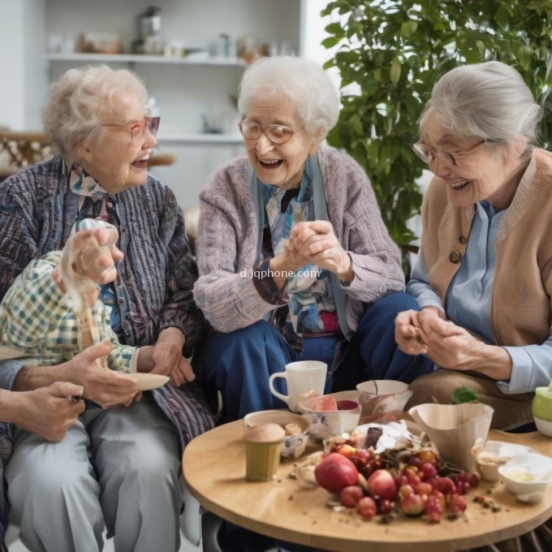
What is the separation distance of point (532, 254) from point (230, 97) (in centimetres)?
453

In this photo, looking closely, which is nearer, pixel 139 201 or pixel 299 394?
pixel 299 394

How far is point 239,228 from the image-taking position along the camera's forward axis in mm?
2066

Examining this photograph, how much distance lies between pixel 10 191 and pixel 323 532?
1.13 metres

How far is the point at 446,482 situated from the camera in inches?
51.0

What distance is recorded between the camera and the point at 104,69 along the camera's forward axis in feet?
6.37

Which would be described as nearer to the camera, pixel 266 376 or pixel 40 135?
pixel 266 376

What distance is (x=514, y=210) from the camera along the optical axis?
1.88 m

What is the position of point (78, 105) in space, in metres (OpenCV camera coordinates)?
(-0.47, -0.40, 1.88)

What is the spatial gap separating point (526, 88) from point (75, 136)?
1.06 meters

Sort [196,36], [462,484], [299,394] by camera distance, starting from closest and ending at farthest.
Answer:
[462,484] < [299,394] < [196,36]

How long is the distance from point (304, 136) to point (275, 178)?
0.13 m

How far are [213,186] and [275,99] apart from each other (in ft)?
0.94

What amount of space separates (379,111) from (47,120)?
1.40m

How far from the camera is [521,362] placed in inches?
68.4

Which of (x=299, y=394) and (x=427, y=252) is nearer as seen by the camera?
(x=299, y=394)

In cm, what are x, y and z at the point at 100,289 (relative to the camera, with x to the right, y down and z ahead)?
(-42, 3, 191)

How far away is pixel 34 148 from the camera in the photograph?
373cm

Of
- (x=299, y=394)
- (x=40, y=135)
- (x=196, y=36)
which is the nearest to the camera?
(x=299, y=394)

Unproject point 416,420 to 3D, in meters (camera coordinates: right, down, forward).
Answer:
(0.26, 0.26, 1.46)

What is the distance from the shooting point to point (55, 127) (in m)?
1.92

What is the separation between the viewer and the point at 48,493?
1601mm

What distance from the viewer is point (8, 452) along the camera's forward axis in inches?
66.2
